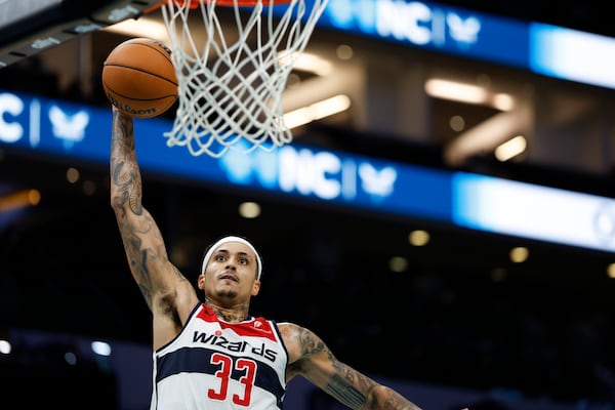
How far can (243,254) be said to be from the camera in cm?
600

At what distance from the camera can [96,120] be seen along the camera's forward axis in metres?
12.6

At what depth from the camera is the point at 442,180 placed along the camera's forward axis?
14.7m

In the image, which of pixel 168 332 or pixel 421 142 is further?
pixel 421 142

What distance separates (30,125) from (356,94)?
583 centimetres

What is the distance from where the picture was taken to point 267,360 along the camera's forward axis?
5.73 meters

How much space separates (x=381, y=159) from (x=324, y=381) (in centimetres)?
847

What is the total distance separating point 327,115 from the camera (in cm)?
1667

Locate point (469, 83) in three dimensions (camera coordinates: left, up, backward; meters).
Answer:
(-2.22, 1.66, -18.12)

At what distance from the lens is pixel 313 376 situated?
6082 millimetres

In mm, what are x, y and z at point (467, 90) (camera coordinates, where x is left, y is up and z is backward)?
(-2207, 1572, -18266)

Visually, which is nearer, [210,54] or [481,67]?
[210,54]

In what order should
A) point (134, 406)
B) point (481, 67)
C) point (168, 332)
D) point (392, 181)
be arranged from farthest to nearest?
1. point (481, 67)
2. point (392, 181)
3. point (134, 406)
4. point (168, 332)

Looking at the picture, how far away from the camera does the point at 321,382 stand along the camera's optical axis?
6.12 m

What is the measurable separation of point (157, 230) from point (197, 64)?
770mm

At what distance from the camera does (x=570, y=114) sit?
1919 cm

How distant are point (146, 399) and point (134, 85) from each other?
20.7 feet

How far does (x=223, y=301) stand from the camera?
231 inches

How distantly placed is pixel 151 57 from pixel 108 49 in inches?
348

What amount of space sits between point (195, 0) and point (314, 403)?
7.06 m

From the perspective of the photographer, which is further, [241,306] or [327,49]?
[327,49]

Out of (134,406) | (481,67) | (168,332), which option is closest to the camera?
(168,332)

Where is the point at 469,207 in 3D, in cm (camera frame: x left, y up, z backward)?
(-182, -3, -1488)
